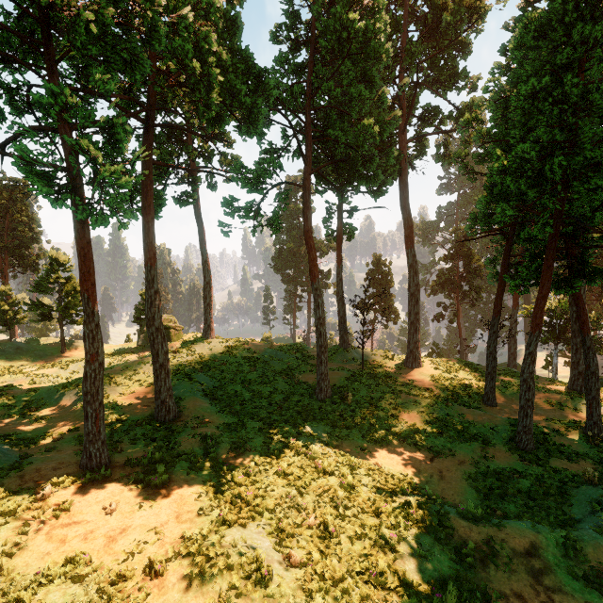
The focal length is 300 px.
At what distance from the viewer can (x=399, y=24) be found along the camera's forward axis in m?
21.3

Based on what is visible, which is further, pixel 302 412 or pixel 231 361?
pixel 231 361

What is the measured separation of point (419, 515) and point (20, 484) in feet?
41.2

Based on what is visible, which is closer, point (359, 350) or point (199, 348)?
point (199, 348)

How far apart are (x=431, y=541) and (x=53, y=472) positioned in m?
12.4

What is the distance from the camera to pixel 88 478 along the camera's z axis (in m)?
9.72

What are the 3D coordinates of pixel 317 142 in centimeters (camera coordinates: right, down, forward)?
(107, -1092, 2073)

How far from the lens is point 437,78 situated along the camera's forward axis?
27.2 meters

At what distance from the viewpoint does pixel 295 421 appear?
15906 mm

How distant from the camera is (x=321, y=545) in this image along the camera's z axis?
7809 millimetres

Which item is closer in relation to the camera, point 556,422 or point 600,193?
point 600,193

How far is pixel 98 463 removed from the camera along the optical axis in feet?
35.0

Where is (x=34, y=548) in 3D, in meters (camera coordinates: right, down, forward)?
(-6.30, 5.84, 7.11)

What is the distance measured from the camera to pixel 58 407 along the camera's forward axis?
53.4 feet

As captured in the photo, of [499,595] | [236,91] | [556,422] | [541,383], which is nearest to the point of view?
[499,595]

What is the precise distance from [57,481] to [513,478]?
57.8 feet

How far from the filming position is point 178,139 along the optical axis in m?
26.6

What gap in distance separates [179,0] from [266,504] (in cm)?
1712

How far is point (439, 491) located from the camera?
12625 millimetres

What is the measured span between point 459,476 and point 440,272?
1745 inches

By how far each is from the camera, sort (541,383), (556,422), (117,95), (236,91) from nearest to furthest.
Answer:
1. (117,95)
2. (236,91)
3. (556,422)
4. (541,383)

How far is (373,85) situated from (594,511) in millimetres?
23386

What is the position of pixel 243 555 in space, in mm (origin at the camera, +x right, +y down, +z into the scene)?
(-1319, 5780, 6863)
